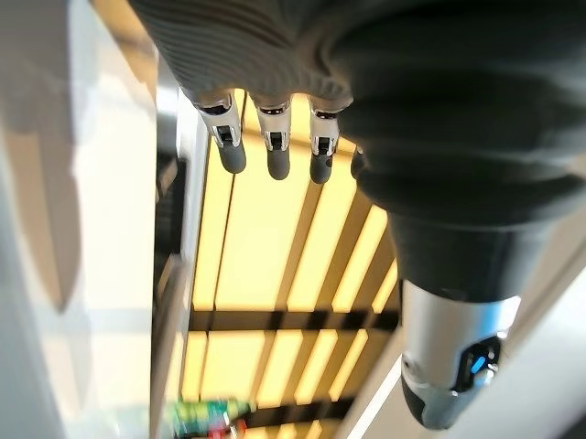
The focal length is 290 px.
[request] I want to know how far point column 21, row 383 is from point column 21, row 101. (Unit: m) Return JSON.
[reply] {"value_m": 0.10}
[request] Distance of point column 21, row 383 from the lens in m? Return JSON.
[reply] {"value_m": 0.10}
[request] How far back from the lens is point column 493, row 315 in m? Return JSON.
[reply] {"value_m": 0.07}
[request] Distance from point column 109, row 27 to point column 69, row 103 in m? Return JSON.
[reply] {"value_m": 0.05}
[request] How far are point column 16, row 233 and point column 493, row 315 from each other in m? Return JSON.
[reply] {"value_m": 0.14}
